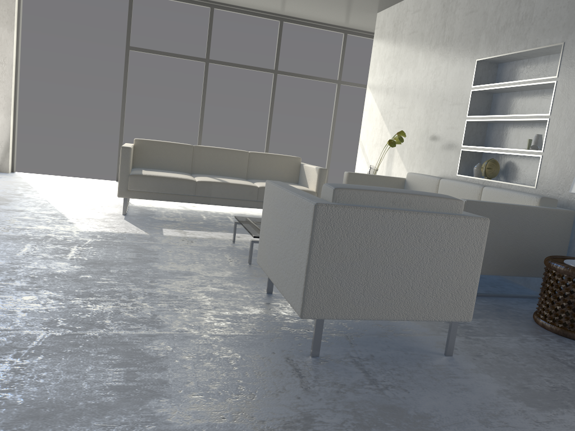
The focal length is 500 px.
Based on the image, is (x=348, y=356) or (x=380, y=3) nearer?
(x=348, y=356)

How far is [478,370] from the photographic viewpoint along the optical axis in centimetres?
196

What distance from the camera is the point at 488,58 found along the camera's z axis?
406 cm

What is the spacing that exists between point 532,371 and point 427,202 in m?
0.82

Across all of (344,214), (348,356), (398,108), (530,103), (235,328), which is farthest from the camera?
(398,108)

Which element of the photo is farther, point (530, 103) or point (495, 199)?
point (530, 103)

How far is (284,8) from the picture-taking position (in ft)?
21.3

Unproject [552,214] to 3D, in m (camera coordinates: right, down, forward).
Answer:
(1.62, -0.01, 3.05)

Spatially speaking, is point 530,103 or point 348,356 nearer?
point 348,356

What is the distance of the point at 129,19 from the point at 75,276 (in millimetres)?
4870

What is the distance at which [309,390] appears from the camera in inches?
64.5

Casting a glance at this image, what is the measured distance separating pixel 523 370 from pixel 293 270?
103 centimetres

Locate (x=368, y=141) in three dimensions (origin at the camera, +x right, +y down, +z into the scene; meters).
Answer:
(1.00, -0.91, 6.13)

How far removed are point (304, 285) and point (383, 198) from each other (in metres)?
0.46

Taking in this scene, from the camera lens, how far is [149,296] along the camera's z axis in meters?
2.36

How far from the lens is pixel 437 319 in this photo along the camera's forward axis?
2.00 metres

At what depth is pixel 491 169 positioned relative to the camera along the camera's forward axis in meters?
4.04

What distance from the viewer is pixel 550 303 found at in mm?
2582

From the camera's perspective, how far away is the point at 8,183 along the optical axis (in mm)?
5313

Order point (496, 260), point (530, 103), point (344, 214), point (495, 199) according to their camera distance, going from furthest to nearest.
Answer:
point (530, 103) > point (495, 199) > point (496, 260) > point (344, 214)

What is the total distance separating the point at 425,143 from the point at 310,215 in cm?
338

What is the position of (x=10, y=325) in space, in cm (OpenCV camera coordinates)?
(-103, 41, 185)

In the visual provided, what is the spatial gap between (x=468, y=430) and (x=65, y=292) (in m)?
1.76
